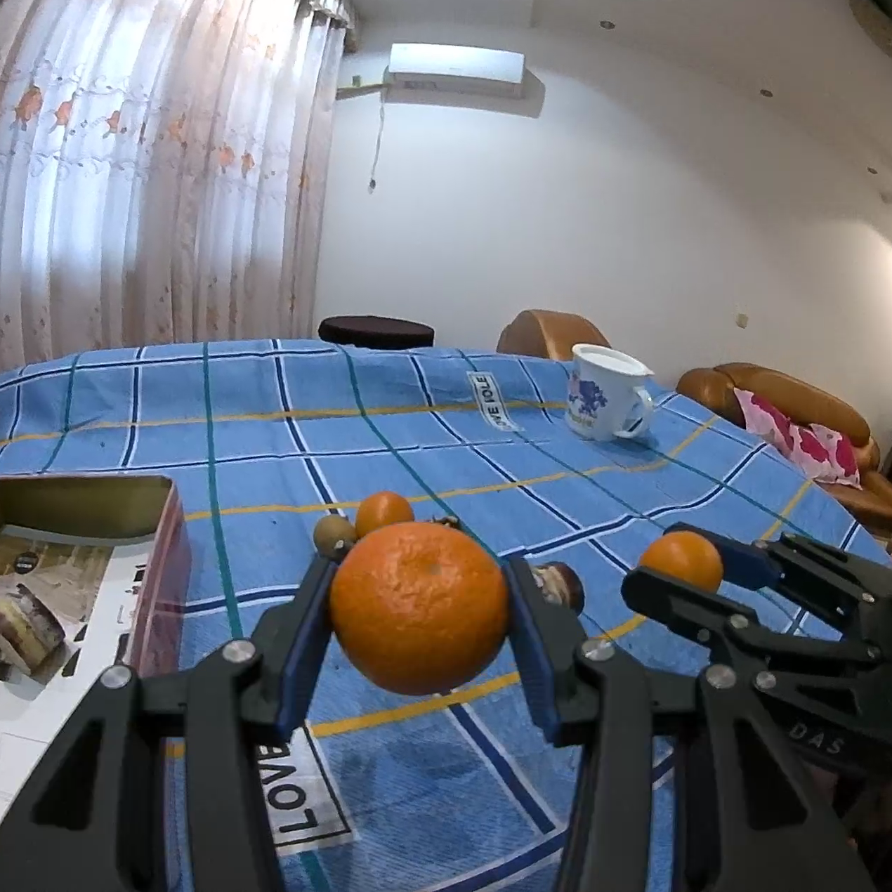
Input: A puck slides from the mug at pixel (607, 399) horizontally toward the left border of the image. Will it go over the image's central vertical line?
Output: Yes
Input: A laser rangefinder at the camera fires one pulse that strikes both the mug and the orange at pixel (416, 595). Does the reflection off the mug come back earlier?
Output: No
Input: If a curtain were drawn across the photo starting from the left edge, would the mug be hidden before the centre is?
Output: No
Input: Which wording, closer to or farther from, turns 'the mug is ___ the lens than the orange at pixel (416, 595)' into an incorrect statement?
Output: Closer to
